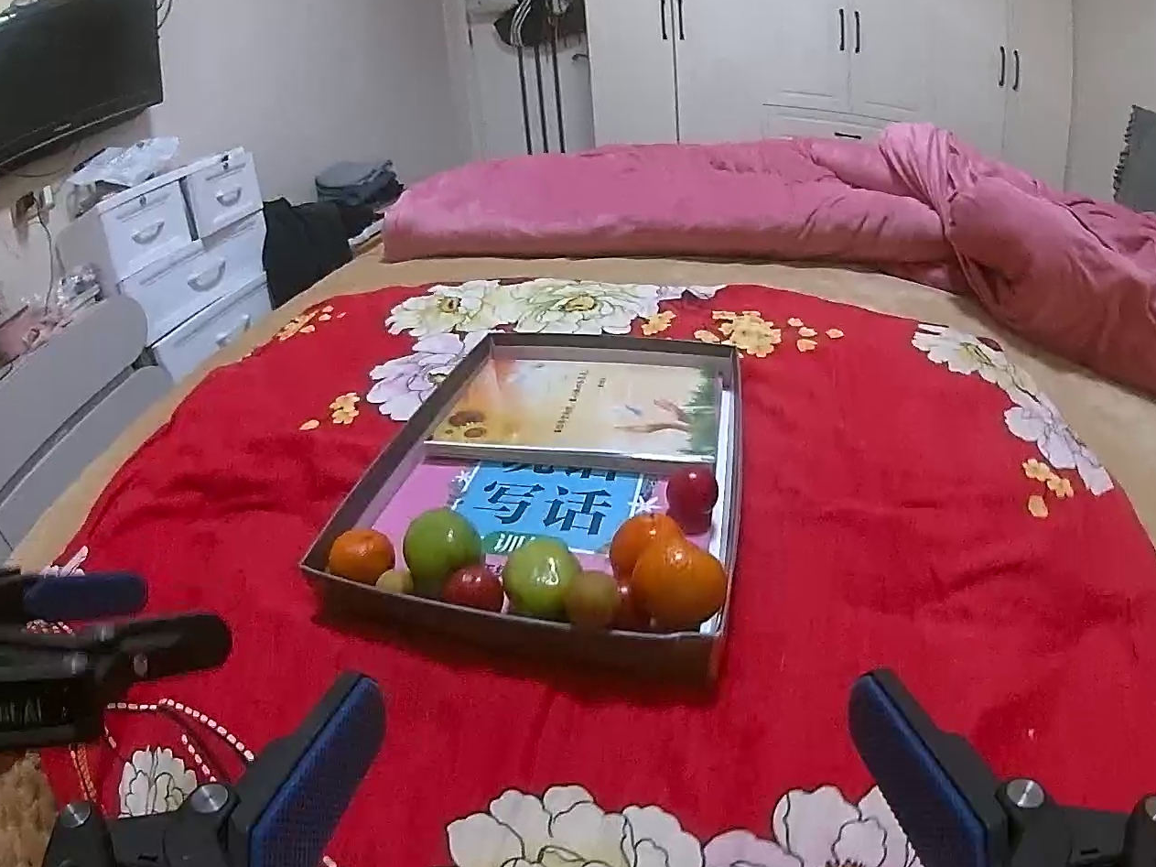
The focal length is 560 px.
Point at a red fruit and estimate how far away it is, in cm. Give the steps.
Pixel: (471, 584)
Edges: (446, 580), (504, 591)
Size in pixels = √((504 − 446)² + (591 − 580)²) = 59 px
Real size ≈ 2.9 cm
Distance from the camera = focal length × real size / size in pixels = 560 × 2.9 / 59 = 27.5 cm
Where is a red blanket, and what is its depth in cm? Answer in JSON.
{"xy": [583, 865], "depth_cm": 18.8}
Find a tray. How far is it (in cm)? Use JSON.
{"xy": [654, 655], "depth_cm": 24.3}
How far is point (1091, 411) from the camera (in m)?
0.426
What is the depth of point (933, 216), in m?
0.665
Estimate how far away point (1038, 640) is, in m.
0.241
